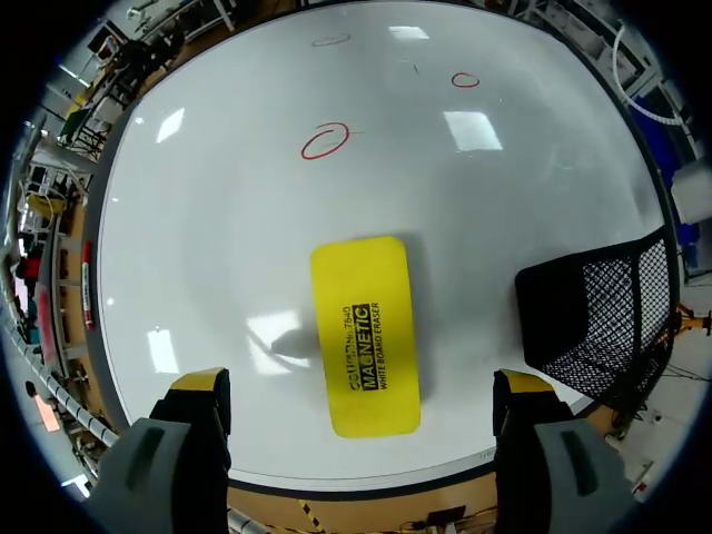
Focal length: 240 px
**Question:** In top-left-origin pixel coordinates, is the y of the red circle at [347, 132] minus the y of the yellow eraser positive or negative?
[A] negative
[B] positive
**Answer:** A

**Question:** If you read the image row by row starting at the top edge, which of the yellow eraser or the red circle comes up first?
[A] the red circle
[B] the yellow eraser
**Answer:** A

